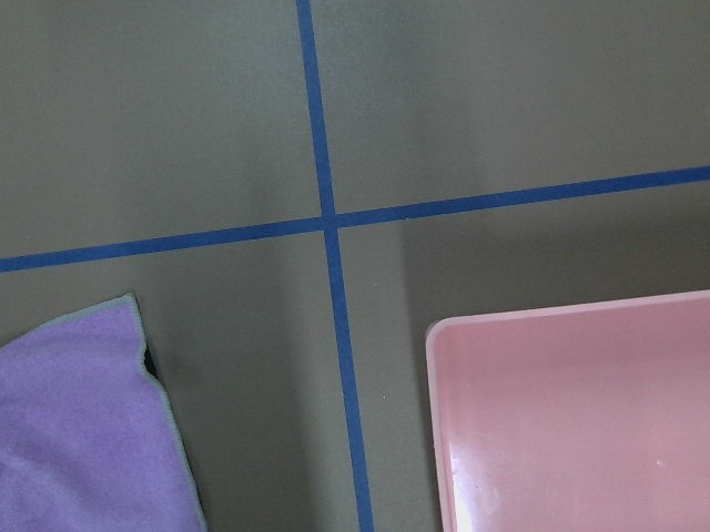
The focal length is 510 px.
1. Is the spot at pixel [448, 44] less than 76cm away from where the picture was taken?
Yes.
2. What's the depth to the spot at pixel [28, 141]?
38.3cm.
3. In this picture, how far from the camera is the spot at pixel [364, 150]?
37.4cm.
4. Could you work out the distance between the spot at pixel [448, 44] and the spot at pixel [364, 150]?
9.9cm.
5. At what distance from the camera does the spot at pixel [200, 116] appear?
37.9cm.
